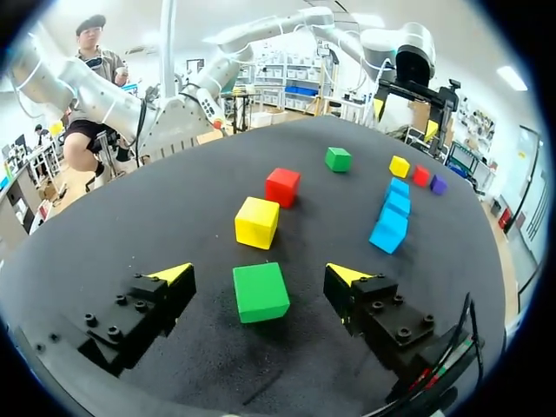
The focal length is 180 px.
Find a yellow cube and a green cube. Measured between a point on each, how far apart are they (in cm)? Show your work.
Yellow cube: pixel (258, 221), depth ≈ 13.9 cm
Green cube: pixel (261, 293), depth ≈ 9.4 cm
Offset in the image plane ≈ 3.6 cm
Depth offset = 13.9 - 9.4 = 4.5 cm
Total distance = sqrt(offset in the image plane^2 + depth offset^2) = sqrt(3.6^2 + 4.5^2) = 5.8 cm
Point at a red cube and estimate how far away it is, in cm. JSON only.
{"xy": [282, 186], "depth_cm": 18.5}
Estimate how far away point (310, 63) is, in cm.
350.4
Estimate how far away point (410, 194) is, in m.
0.246
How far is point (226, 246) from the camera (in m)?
0.155
